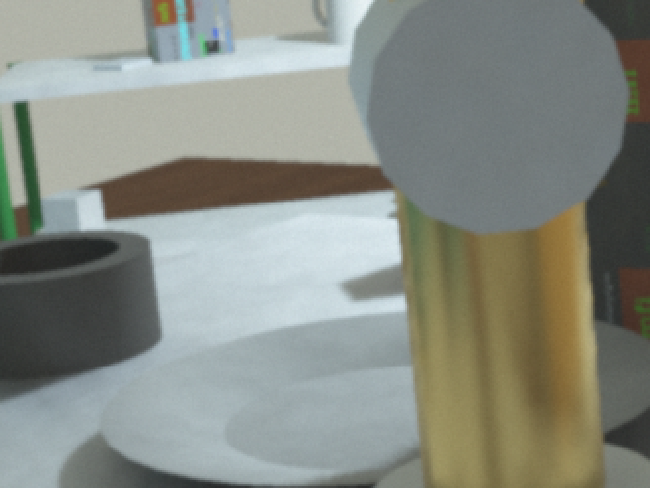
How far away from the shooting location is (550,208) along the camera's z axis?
0.58 meters

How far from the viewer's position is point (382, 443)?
2.587ft

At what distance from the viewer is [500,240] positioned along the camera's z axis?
590 mm

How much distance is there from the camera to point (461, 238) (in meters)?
0.59

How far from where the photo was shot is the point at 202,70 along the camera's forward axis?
231.3 centimetres

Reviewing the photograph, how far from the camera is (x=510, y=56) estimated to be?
1.858 ft

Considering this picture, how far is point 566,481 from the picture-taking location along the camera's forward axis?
611mm
